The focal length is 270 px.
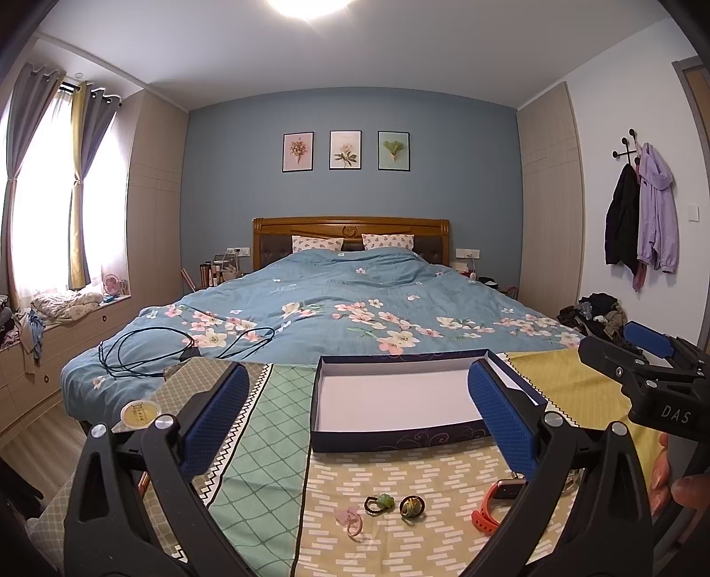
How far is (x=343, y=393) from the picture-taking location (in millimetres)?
373

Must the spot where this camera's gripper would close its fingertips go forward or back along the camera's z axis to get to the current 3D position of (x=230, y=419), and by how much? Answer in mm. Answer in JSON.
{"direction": "back", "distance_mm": 45}

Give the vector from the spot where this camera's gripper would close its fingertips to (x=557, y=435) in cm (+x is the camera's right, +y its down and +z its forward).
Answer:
(5.6, 0.7, -7.8)

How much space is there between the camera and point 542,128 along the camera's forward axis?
1821 millimetres

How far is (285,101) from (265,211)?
1.17 metres

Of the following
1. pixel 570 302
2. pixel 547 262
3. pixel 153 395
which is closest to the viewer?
pixel 153 395

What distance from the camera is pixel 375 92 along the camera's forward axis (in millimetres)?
2201

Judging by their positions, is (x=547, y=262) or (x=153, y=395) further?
(x=547, y=262)

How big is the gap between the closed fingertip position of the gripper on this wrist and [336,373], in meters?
0.31

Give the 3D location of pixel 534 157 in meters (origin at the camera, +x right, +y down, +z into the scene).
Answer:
(1.729, -1.257, 2.050)

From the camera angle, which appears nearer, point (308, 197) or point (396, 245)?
point (396, 245)

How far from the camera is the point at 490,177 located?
234.4 cm

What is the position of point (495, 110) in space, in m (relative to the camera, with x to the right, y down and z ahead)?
(1.465, -1.869, 2.198)

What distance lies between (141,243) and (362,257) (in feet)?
6.56

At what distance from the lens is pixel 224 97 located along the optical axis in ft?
6.88

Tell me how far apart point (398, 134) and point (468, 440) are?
2596 millimetres

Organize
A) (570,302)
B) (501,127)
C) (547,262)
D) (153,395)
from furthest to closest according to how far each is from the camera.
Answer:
(501,127) → (547,262) → (570,302) → (153,395)

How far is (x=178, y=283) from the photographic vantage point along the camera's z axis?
8.126ft

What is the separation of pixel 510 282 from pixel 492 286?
0.38m

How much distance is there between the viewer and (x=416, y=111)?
7.334ft

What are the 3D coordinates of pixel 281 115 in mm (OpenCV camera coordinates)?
(-756, -1687, 2251)

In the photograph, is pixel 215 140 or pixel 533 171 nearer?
pixel 533 171

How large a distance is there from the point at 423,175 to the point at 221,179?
6.514 feet

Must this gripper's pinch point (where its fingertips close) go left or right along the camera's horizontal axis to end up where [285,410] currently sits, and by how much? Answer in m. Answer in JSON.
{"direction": "left", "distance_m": 0.095}

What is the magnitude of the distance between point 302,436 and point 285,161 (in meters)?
2.55

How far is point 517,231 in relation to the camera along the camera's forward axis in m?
2.44

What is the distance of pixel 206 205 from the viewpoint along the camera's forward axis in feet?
7.93
